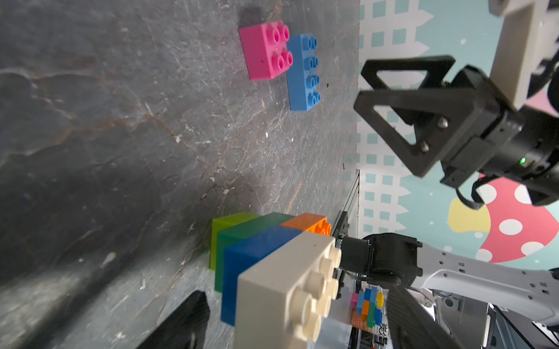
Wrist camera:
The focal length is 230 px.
is the point at (x=520, y=125) further away than 0.32 metres from cam
Return a boolean. False
Is the camera closer to the point at (x=190, y=67) than to the point at (x=540, y=222)? Return a boolean. True
Would the point at (x=412, y=194) be more than 0.3 metres from the camera in this shot? Return a boolean. True
Estimate the camera's range to the point at (x=197, y=291). 0.090 metres
The point at (x=472, y=295) is it farther from camera than the point at (x=78, y=35)? Return a boolean. True
